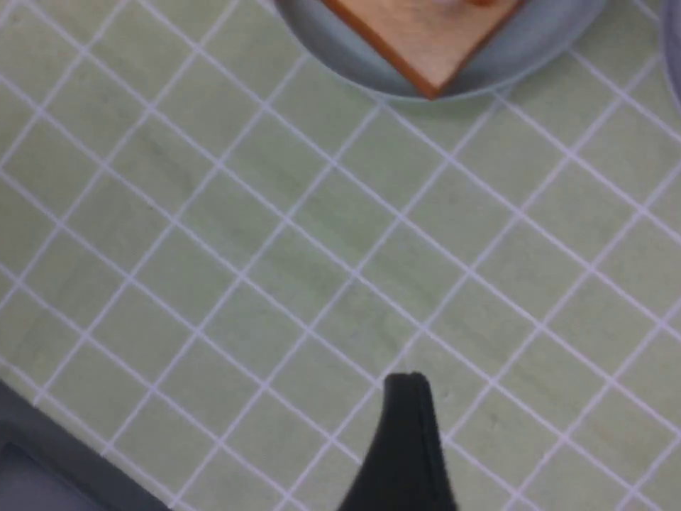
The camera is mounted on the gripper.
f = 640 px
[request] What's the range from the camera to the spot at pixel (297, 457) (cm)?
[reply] 35.3 centimeters from the camera.
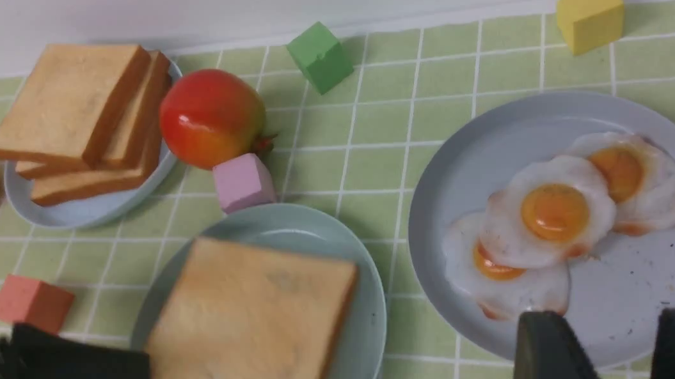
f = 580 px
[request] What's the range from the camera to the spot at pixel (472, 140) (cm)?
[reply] 40.6 centimeters from the camera.
